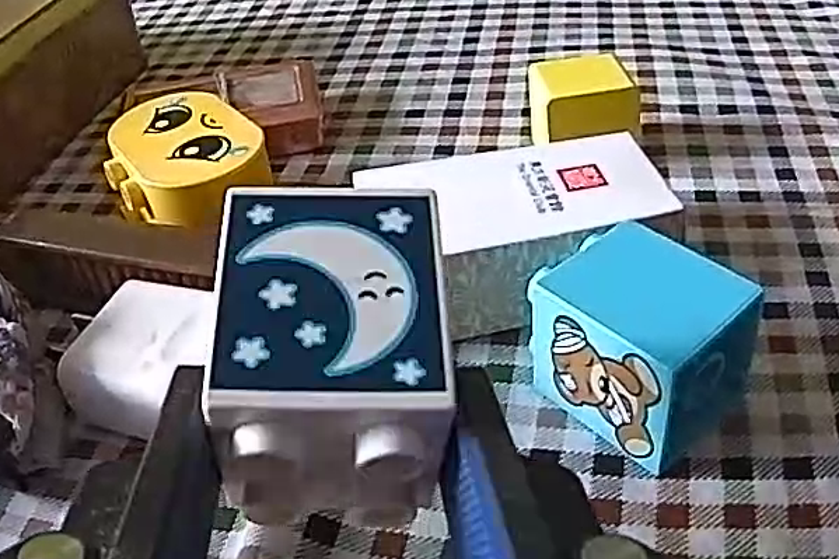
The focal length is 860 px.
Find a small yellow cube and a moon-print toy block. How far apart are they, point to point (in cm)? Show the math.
Small yellow cube: at (581, 98), depth ~ 23.9 cm
Moon-print toy block: at (332, 352), depth ~ 10.6 cm
Gap in the image plane ~ 8.5 cm
Depth gap = 23.9 - 10.6 = 13.3 cm
Total distance = sqrt(gap in the image plane**2 + depth gap**2) = sqrt(8.5**2 + 13.3**2) = 15.8 cm
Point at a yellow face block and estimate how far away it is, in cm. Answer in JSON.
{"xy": [177, 149], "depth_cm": 24.5}
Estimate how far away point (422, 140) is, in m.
0.286
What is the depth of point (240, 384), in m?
0.103
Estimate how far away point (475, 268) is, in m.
0.193
